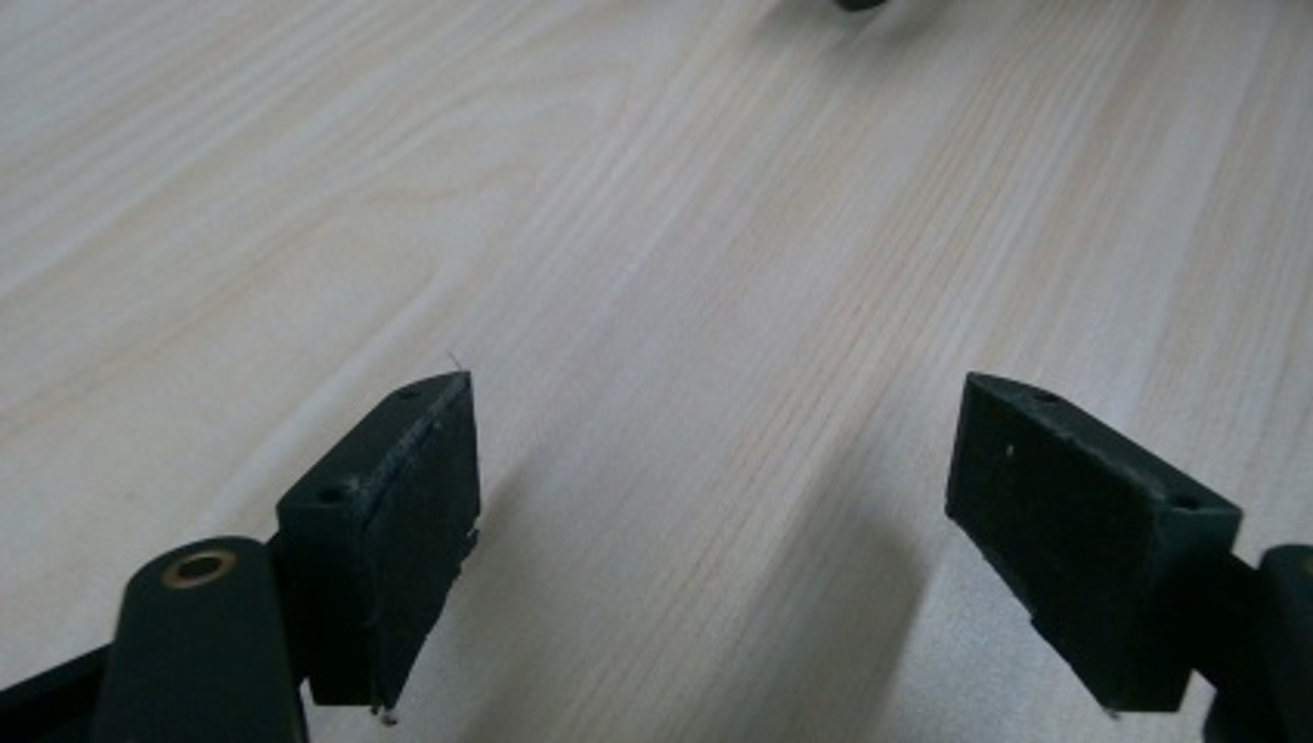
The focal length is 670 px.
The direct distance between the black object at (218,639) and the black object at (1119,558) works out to 10cm.
